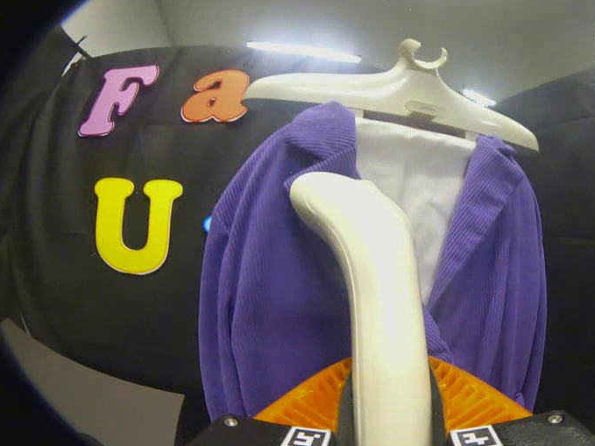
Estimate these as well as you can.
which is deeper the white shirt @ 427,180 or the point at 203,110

point at 203,110

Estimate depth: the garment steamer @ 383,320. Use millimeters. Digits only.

106

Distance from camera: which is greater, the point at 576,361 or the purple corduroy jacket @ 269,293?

point at 576,361

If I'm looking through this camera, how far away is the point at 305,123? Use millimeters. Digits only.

247

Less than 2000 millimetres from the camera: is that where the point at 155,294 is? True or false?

True

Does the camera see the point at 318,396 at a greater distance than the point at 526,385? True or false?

False

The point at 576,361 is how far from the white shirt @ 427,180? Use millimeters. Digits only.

670

